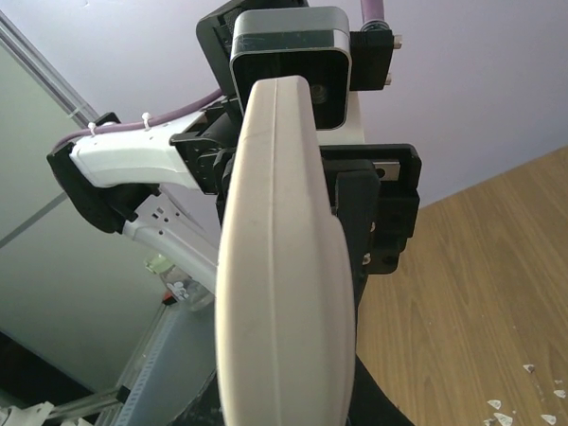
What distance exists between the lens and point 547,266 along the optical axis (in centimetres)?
44.8

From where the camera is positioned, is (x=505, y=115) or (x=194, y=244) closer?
(x=194, y=244)

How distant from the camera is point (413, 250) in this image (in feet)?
2.015

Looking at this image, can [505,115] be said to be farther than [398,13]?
Yes

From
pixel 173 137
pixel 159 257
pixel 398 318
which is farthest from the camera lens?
pixel 159 257

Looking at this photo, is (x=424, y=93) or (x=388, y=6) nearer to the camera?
(x=388, y=6)

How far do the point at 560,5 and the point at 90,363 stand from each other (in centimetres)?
155.0

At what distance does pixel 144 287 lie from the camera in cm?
105.9

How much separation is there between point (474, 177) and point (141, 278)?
0.875m

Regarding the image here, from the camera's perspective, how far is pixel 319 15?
128 mm

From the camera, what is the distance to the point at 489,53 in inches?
22.57

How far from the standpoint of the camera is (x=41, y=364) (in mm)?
1331

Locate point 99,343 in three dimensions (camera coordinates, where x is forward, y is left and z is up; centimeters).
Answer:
(121.4, 60.9, -43.1)

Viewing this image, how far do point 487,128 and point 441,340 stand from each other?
385mm

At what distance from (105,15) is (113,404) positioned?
76.6cm

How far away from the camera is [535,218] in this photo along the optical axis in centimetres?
51.2

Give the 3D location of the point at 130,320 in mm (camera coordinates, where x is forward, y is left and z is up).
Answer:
(1137, 475, -332)

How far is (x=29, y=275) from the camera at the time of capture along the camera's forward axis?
1086 mm

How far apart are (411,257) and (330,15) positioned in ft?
1.749

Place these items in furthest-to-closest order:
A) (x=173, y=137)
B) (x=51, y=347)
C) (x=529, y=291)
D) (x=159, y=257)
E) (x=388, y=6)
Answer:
(x=51, y=347) > (x=159, y=257) > (x=388, y=6) > (x=529, y=291) > (x=173, y=137)

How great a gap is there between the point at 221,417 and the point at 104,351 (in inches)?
54.89

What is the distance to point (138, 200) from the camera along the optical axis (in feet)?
1.529

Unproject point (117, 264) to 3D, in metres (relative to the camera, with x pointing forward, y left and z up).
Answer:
(1.026, 0.461, -0.143)
